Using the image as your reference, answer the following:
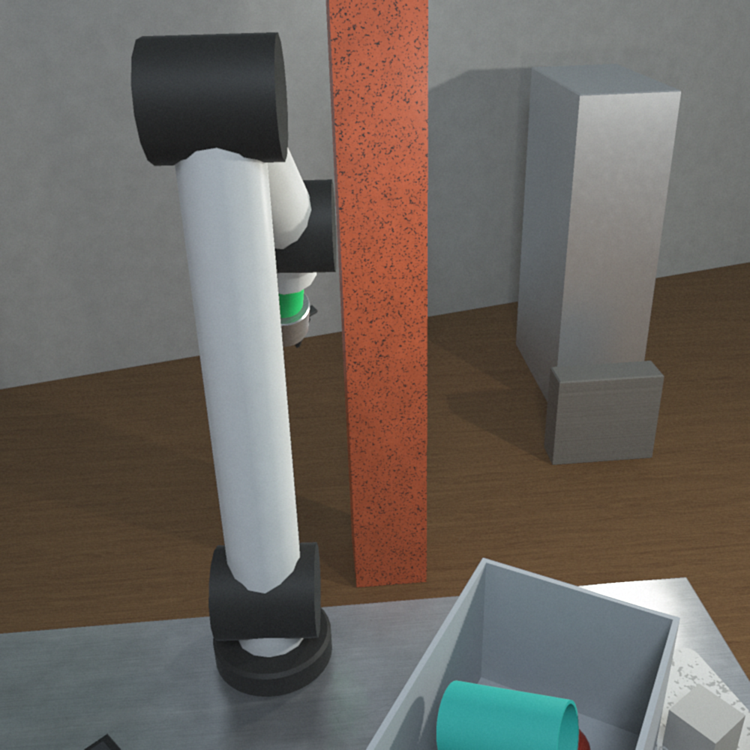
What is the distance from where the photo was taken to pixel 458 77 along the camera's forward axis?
3.313 meters

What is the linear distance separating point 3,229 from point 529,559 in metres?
2.130

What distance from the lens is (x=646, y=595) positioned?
1077 millimetres

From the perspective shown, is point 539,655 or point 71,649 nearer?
point 539,655

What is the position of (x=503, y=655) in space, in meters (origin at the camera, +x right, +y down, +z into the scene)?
(0.141, 0.309, 0.931)

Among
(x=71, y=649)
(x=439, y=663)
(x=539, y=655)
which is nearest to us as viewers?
(x=439, y=663)

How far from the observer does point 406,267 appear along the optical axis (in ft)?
5.946

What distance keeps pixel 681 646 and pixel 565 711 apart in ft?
1.056

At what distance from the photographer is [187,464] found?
2.752 meters

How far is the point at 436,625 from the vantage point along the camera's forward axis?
1.041m

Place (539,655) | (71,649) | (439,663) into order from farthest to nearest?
(71,649) → (539,655) → (439,663)

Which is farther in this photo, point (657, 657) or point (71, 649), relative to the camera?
point (71, 649)

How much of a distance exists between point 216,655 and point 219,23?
2531 millimetres

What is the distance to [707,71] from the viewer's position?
12.055ft

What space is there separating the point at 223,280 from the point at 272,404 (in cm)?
13.8

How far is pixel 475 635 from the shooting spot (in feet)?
2.962

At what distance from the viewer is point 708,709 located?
85.6 cm

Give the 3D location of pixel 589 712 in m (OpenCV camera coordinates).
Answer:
(0.230, 0.362, 0.908)

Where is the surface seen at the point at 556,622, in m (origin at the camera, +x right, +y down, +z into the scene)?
(0.187, 0.256, 0.875)

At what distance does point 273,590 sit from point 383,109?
1.063 metres

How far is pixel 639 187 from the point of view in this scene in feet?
8.588

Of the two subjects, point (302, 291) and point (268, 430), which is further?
point (302, 291)

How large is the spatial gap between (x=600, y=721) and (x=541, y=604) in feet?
0.505
